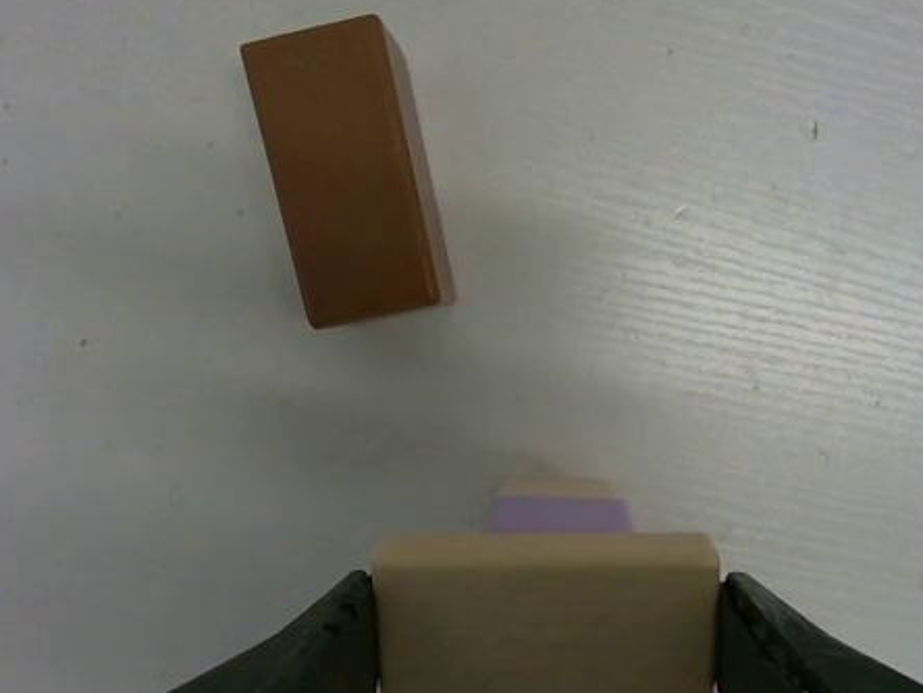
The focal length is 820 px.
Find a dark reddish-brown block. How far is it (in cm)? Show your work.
Location: (329, 86)
Opposite edges: (315, 27), (386, 316)
Apparent size = sqrt((386 - 315)^2 + (316 - 27)^2) = 298 px
Real size: about 6.0 cm
Distance = focal length * real size / apparent size = 820 * 6.0 / 298 = 16.5 cm
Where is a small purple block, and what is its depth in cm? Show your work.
Location: (518, 512)
Opposite edges: (493, 514), (628, 514)
Apparent size = 628 - 493 = 135 px
Real size: about 3.0 cm
Distance = focal length * real size / apparent size = 820 * 3.0 / 135 = 18.2 cm
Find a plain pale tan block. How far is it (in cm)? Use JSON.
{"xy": [495, 623], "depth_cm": 14.1}
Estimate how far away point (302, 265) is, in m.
0.174
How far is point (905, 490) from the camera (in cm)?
21.1
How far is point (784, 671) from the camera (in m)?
0.099
